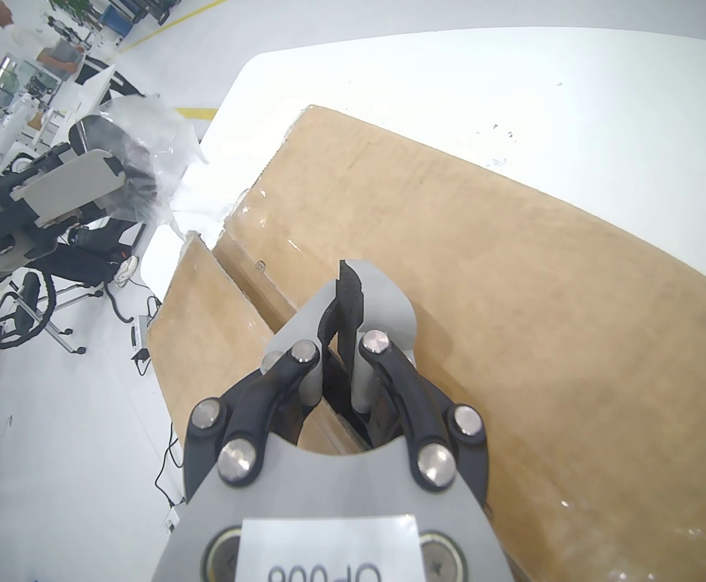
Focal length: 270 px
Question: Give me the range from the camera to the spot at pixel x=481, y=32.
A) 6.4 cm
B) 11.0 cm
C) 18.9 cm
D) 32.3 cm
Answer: D)

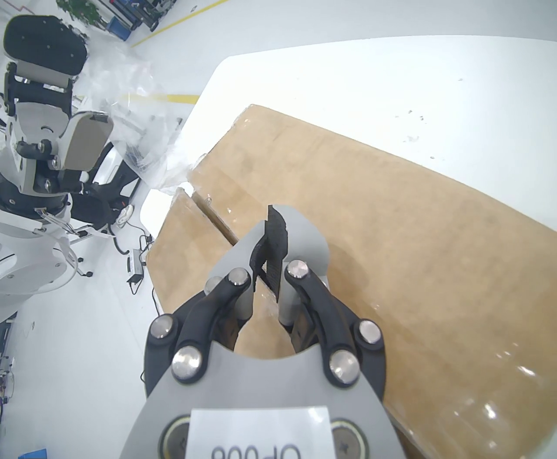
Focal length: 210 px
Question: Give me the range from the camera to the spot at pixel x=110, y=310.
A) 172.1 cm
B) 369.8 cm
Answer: A)

